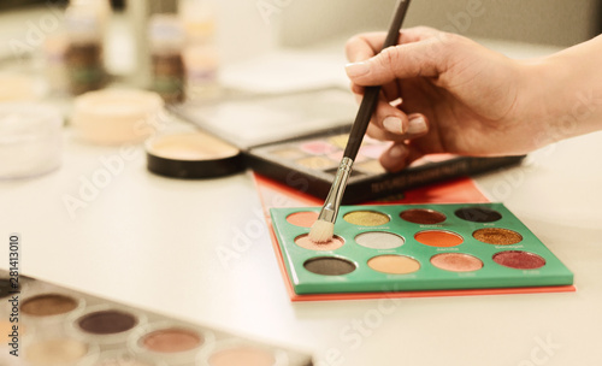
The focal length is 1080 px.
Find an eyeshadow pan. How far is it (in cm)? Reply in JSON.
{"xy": [172, 340], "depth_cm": 46.6}
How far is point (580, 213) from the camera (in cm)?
60.1
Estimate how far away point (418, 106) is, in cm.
66.4
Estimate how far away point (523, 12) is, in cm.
74.4
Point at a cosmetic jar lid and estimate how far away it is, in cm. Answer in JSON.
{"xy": [193, 155], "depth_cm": 67.7}
